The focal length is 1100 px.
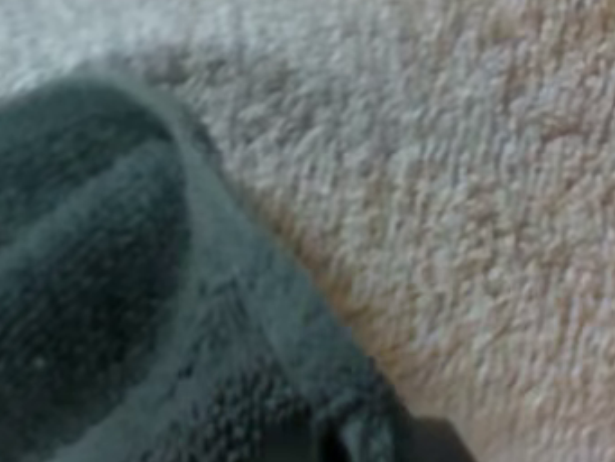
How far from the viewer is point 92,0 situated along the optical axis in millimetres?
228

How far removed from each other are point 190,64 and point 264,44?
1.6 cm

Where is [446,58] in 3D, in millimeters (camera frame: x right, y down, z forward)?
(27, -34, 216)

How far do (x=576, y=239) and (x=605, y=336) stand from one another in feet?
0.06

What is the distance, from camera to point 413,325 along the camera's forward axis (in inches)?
8.34

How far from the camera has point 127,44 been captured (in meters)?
0.23

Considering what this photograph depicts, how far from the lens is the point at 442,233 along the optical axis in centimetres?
21.3

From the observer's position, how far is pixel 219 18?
0.22 meters

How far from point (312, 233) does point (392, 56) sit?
0.126 ft

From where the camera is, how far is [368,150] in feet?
0.71

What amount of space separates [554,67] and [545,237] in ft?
0.11

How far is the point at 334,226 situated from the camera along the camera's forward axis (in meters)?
0.22

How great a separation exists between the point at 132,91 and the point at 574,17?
8.8 cm

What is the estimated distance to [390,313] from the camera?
8.38 inches

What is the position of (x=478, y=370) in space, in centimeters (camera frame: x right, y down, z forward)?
(3.3, 2.7, 20.9)

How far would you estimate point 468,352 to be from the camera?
21.0 cm

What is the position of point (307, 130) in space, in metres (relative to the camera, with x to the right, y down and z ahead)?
(0.000, -0.020, 0.219)
